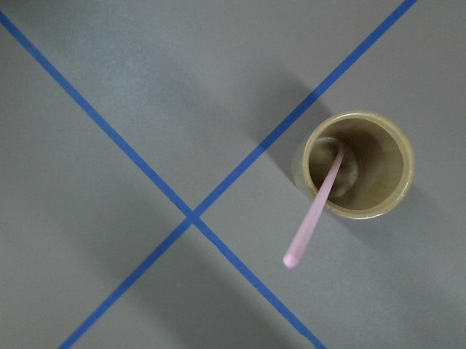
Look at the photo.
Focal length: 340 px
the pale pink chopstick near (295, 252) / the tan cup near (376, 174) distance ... 17.2cm.
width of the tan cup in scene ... 8.1cm.
